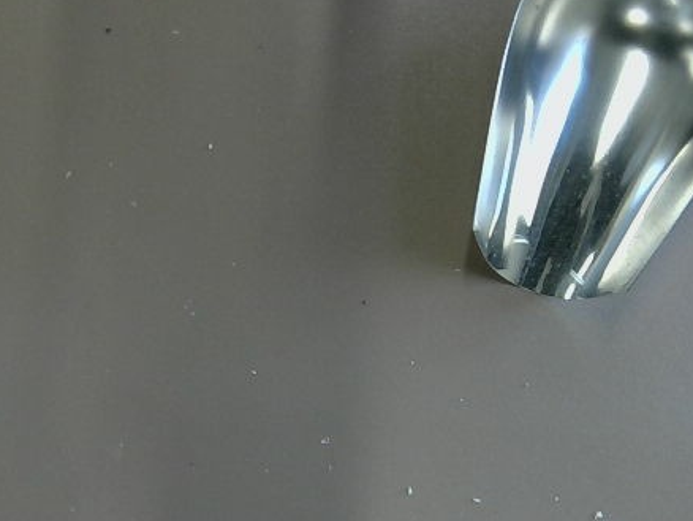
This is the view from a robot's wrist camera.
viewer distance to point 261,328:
13 in
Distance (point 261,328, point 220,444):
2 in
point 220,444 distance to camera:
12 in
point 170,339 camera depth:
13 in
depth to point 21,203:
13 in
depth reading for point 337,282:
12 in
